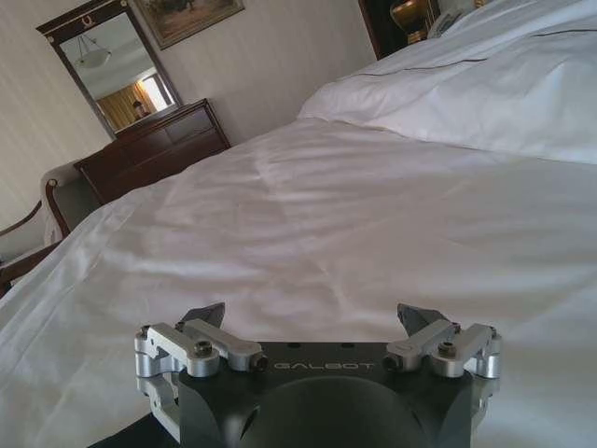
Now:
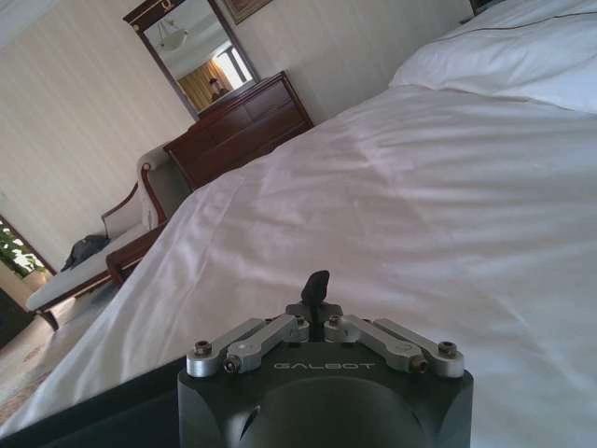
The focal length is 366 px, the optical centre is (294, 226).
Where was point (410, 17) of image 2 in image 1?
[326, 63]
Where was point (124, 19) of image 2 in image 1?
[37, 28]
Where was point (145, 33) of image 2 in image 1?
[62, 46]
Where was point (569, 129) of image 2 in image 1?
[400, 149]
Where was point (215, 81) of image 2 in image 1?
[139, 104]
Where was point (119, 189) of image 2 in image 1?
[19, 207]
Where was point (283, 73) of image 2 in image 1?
[205, 100]
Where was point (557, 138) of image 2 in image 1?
[391, 155]
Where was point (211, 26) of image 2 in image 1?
[137, 49]
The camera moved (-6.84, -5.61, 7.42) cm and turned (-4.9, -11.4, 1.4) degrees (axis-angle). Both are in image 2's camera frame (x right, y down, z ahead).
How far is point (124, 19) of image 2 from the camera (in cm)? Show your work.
Same point in image 1: (37, 28)
Lens distortion: small
Without the rotation = (37, 28) rotated by (4.9, 11.4, -1.4) degrees = (120, 16)
Disparity in x = 120 - 124 = -4 px, too small to triangulate
Estimated depth ≈ 296.9 cm
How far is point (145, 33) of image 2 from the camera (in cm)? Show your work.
Same point in image 1: (62, 46)
Lens distortion: small
Without the rotation = (62, 46) rotated by (4.9, 11.4, -1.4) degrees = (142, 31)
Disparity in x = 142 - 145 = -3 px, too small to triangulate
Estimated depth ≈ 304.3 cm
